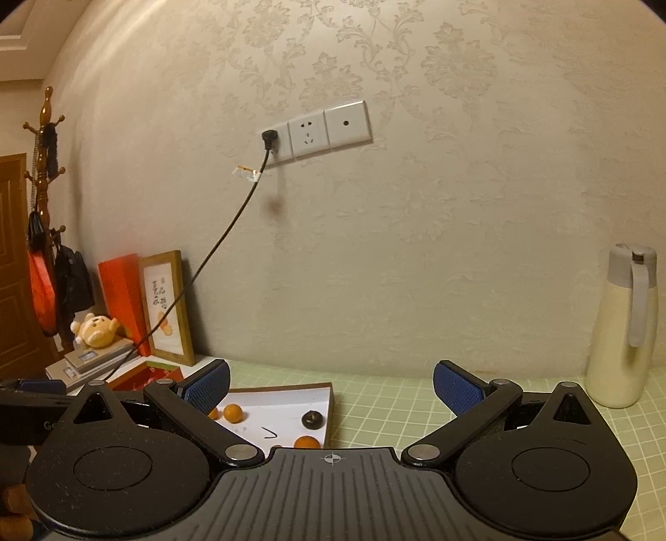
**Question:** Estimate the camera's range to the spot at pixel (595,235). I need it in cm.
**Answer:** 41.1

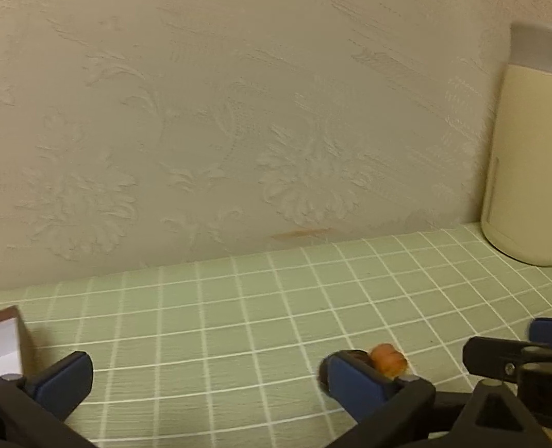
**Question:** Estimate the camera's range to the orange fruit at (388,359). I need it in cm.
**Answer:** 24.2

